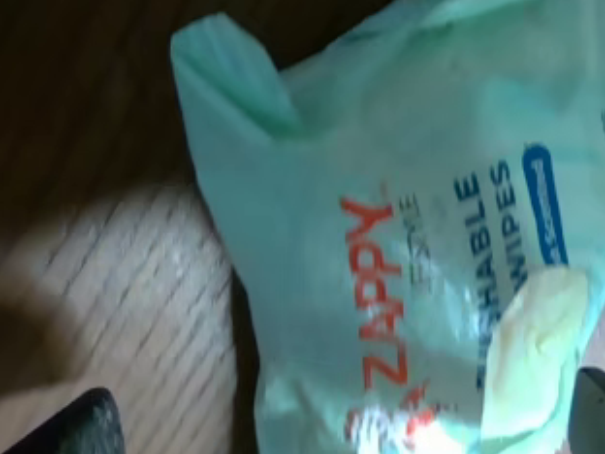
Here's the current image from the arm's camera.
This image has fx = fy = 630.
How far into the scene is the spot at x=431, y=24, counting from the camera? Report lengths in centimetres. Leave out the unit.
8

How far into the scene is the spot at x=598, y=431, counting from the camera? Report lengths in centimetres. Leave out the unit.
9

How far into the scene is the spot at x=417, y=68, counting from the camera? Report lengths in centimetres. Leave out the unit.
8

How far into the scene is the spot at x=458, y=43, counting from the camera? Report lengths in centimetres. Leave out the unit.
8

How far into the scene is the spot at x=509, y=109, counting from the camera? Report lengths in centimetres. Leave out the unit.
8

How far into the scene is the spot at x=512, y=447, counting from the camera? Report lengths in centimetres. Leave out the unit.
10

